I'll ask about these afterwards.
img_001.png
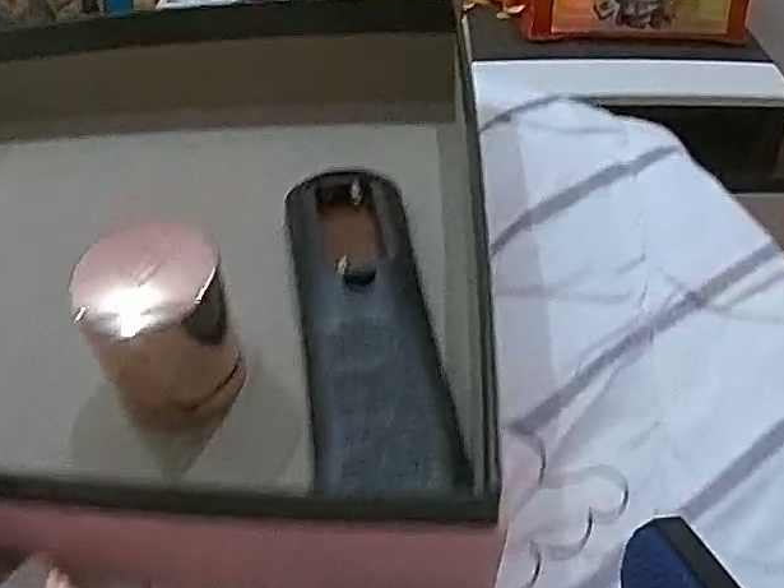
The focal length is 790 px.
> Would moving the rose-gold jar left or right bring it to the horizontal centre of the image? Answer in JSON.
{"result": "right"}
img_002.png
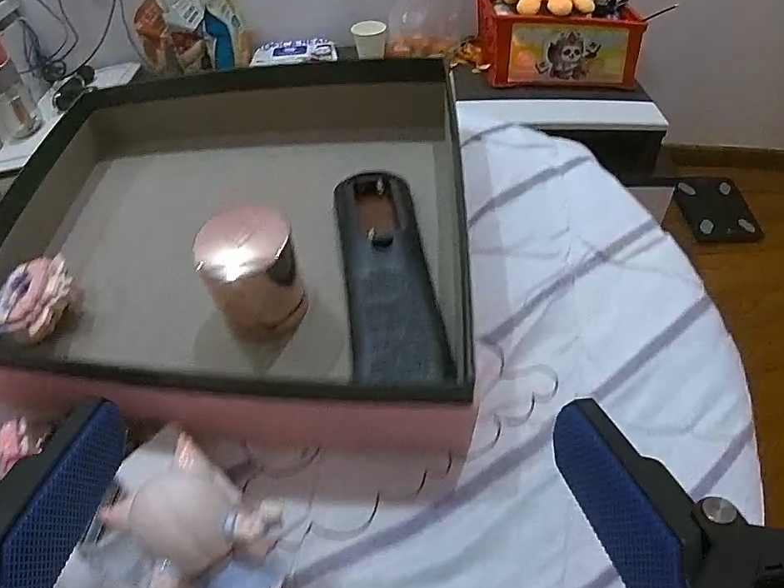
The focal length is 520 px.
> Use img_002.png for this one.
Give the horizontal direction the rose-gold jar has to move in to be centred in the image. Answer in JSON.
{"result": "right"}
